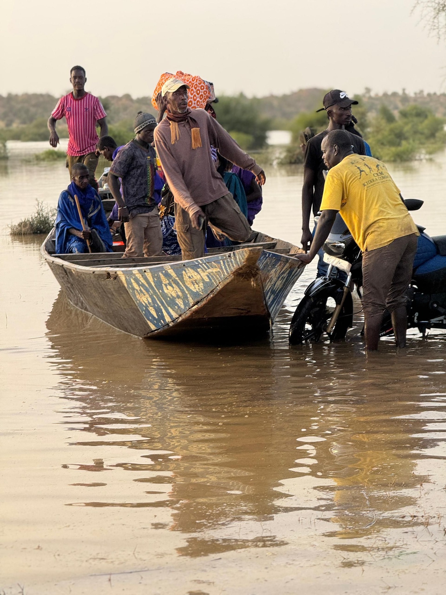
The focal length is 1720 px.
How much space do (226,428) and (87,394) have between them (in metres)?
1.91

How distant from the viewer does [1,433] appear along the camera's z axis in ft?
30.0

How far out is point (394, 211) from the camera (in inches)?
438

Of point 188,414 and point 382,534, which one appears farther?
point 188,414

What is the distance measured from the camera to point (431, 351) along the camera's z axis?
38.9 feet

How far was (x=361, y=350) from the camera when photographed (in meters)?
12.2

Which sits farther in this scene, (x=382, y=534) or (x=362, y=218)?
(x=362, y=218)

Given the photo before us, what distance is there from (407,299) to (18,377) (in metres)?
2.70

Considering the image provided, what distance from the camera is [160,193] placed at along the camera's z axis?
52.5 feet

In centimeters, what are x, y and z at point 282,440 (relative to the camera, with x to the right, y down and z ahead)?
(30, 71, 851)

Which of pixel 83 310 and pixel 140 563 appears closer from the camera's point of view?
pixel 140 563

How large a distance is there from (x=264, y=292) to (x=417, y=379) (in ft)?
6.60

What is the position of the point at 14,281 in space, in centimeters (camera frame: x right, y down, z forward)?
(-249, -19, 2058)

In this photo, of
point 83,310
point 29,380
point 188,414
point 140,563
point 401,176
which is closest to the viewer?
point 140,563

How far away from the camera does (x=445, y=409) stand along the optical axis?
9.17m

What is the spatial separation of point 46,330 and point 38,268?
7.27m

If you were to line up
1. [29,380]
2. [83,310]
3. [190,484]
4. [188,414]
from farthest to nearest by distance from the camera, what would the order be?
[83,310] > [29,380] > [188,414] > [190,484]

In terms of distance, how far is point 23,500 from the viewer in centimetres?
726

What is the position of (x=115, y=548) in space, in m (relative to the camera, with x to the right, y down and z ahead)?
(-0.39, 0.91, 6.25)

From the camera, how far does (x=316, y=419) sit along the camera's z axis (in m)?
9.13

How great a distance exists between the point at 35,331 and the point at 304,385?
501cm

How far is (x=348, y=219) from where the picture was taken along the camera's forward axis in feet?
37.1

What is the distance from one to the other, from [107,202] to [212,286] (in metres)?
11.4
